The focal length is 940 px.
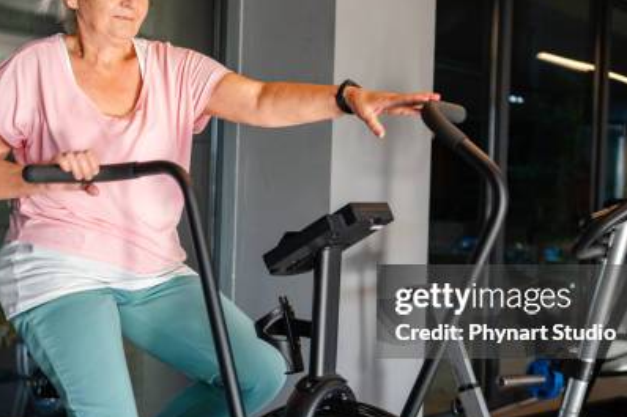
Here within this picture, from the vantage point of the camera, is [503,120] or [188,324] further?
[503,120]

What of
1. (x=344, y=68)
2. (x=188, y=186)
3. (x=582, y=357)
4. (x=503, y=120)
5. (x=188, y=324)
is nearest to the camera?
(x=188, y=186)

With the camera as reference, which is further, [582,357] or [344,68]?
[344,68]

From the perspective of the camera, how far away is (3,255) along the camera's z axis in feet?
5.77

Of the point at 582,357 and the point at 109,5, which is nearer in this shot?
the point at 109,5

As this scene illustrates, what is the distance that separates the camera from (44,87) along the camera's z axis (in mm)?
1766

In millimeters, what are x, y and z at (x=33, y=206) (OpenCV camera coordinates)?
(-527, -3, 1759)

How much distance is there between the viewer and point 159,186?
6.08ft

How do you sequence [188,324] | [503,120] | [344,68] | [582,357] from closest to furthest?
[188,324] → [582,357] → [344,68] → [503,120]

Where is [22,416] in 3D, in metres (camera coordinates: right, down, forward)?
(-0.81, 0.58, 2.60)

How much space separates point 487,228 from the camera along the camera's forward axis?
5.00 ft

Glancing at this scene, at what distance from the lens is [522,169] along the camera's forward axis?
16.4 ft

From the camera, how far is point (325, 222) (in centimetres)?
155

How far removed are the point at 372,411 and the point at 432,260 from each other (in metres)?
2.78

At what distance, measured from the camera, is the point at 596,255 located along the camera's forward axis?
94.0 inches

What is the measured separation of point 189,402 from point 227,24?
4.99ft

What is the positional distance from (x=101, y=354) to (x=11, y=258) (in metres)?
0.27

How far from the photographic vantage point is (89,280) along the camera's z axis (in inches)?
67.2

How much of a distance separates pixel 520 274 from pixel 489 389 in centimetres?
69

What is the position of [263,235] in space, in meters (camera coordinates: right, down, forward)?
(-0.16, 0.09, 2.98)

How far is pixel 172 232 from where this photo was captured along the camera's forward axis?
1893mm

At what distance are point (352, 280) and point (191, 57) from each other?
125 centimetres

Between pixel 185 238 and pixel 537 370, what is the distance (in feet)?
4.13
